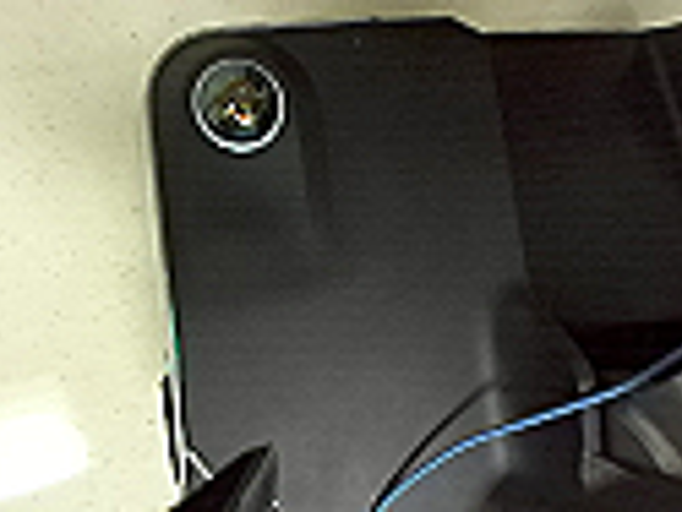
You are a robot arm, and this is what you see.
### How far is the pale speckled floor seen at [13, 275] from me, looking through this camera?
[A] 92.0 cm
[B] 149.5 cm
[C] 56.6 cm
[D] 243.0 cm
C

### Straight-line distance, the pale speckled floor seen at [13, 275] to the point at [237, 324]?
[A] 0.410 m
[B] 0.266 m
A

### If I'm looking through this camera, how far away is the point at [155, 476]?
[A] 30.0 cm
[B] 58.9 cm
B

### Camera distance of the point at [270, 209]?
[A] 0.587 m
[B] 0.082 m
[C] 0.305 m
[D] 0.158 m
C

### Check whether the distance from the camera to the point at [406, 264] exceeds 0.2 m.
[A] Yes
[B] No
A

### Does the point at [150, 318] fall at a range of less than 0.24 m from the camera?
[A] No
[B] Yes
A

